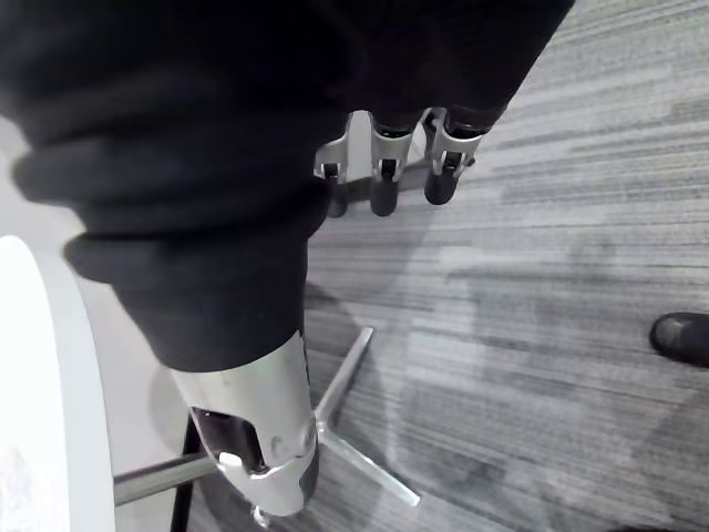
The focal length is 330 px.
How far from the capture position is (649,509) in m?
0.439

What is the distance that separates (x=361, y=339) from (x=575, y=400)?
393 millimetres

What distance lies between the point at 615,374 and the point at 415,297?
0.336 metres

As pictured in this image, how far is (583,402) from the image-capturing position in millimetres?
504

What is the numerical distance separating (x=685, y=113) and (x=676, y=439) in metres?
0.474

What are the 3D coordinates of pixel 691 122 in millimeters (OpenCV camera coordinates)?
(520, -228, 489)

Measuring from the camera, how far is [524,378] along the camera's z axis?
1.814 feet

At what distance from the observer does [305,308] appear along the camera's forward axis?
85.3 centimetres

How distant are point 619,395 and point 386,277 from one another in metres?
0.434

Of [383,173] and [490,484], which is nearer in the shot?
[383,173]

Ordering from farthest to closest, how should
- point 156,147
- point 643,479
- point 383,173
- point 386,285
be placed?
point 386,285, point 643,479, point 383,173, point 156,147

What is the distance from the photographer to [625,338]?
1.606ft

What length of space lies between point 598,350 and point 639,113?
0.382 m

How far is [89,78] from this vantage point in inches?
1.50

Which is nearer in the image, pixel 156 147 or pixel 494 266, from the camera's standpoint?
pixel 156 147

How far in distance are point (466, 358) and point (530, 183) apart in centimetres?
33.5

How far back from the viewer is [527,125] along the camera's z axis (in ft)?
2.036

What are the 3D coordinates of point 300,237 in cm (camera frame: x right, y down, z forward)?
(-0.8, -0.7, 6.3)

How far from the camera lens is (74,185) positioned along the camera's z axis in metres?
0.045

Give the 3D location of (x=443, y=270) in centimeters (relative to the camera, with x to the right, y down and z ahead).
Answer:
(19.7, -1.0, 66.4)

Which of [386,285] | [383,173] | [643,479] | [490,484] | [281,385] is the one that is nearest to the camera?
[281,385]

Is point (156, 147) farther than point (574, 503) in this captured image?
No

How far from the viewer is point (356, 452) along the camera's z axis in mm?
696
